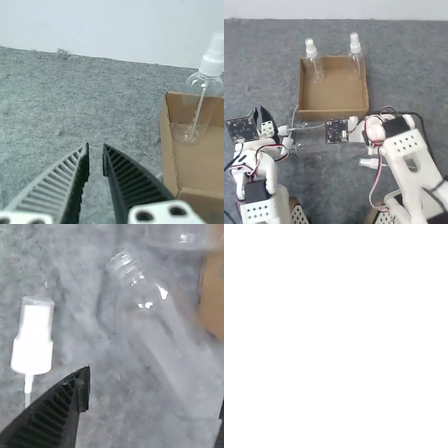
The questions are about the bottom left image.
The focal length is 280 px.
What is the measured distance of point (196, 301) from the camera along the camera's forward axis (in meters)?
0.205

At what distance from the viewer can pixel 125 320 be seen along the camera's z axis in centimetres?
19.5

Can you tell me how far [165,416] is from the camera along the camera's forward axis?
22.5 cm

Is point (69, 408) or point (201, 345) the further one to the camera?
point (201, 345)

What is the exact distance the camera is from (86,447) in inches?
8.62

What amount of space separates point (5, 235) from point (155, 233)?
0.302 feet

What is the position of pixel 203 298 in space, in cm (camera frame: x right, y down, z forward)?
(6.7, -2.7, 20.2)

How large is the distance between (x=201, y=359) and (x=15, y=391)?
14.0 cm

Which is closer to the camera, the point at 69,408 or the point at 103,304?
the point at 69,408

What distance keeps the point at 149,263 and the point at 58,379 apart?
0.102m

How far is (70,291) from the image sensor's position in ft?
0.588

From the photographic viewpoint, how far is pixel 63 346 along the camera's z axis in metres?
0.189

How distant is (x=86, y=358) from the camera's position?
0.195 m

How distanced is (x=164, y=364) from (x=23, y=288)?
115 millimetres

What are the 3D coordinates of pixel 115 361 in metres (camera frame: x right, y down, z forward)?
(0.003, 0.019, 0.201)

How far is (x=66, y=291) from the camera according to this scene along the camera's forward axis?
0.178 meters

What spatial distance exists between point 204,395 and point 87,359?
105mm

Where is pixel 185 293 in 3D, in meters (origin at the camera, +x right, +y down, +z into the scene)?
(0.054, -0.031, 0.200)

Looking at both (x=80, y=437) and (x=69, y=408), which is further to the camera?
(x=80, y=437)

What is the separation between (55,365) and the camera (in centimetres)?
19.2

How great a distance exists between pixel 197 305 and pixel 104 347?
3.02 inches
